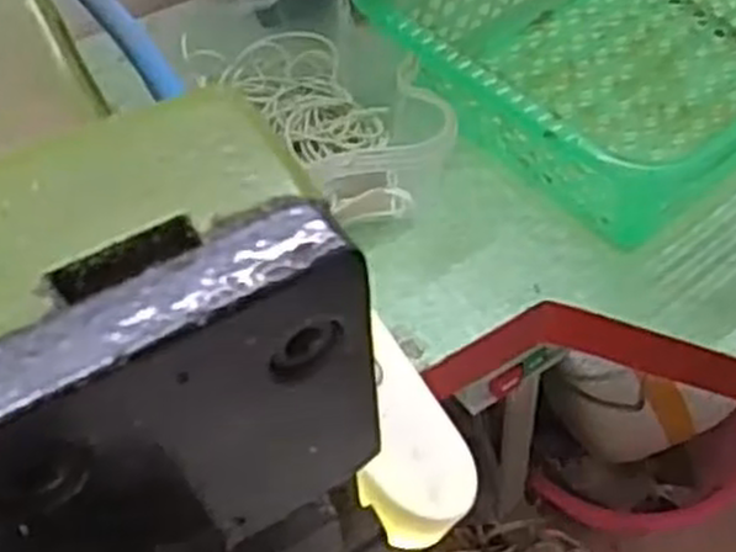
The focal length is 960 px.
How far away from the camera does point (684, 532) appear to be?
3.817ft

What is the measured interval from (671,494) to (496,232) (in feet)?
2.354

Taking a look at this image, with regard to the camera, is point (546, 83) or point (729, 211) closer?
point (729, 211)

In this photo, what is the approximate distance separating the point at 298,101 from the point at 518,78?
0.513ft

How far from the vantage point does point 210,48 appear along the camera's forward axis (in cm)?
61.8

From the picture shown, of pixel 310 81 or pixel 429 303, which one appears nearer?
pixel 429 303

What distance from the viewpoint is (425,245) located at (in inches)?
22.34

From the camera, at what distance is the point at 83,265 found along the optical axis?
103 millimetres

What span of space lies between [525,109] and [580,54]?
0.190m

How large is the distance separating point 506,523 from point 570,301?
701mm

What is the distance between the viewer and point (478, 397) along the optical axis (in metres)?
0.591

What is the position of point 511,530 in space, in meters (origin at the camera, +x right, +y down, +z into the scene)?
(0.172, 0.303, 1.167)

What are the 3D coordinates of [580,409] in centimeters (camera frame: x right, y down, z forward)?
(25.6, 16.0, 115.7)

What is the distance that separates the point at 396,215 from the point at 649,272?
0.154 m

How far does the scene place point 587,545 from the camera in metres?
1.192

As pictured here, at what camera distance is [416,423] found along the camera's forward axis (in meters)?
0.222

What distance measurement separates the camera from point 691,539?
3.813 feet

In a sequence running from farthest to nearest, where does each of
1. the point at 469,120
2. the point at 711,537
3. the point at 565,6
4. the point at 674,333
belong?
the point at 711,537
the point at 565,6
the point at 469,120
the point at 674,333

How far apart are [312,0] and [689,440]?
0.785 m

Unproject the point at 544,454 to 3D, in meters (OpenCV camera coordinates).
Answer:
(0.222, 0.223, 1.215)

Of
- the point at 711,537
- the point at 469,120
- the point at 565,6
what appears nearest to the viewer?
the point at 469,120

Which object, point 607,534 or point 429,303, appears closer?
point 429,303

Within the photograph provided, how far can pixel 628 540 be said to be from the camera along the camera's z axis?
1196mm
